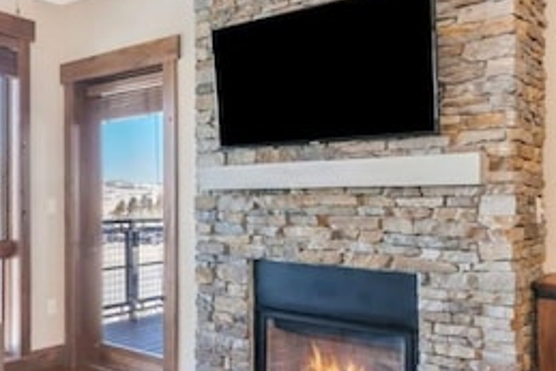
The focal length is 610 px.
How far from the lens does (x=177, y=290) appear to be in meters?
3.94

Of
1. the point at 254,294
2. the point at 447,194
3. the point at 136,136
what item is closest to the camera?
the point at 447,194

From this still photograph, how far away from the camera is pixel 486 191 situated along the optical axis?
2880mm

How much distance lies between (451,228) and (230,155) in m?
1.28

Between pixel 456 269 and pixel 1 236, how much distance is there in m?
2.97

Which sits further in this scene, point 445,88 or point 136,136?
point 136,136

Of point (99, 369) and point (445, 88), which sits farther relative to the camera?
point (99, 369)

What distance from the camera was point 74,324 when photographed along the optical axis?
4422 millimetres

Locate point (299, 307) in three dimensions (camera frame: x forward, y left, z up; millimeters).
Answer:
(3419, -89, -676)

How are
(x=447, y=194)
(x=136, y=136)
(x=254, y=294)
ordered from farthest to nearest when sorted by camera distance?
(x=136, y=136), (x=254, y=294), (x=447, y=194)

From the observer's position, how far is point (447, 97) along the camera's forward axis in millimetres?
2987

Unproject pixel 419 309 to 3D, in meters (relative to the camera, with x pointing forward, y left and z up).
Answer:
(3.03, -0.62, -0.59)

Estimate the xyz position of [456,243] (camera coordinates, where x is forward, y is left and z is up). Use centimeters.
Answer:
(294, -75, -26)

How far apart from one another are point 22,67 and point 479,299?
3.29 metres

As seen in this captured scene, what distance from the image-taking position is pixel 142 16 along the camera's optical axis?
13.7 feet

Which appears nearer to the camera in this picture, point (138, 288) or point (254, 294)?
point (254, 294)

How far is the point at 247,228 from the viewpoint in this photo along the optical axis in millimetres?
3527

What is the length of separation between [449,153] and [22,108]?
2885 millimetres

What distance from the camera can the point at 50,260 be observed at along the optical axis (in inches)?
171

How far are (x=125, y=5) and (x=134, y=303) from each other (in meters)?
2.24

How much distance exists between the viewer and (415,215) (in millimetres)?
3044

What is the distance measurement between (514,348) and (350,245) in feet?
2.71

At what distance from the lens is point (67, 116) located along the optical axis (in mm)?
4459
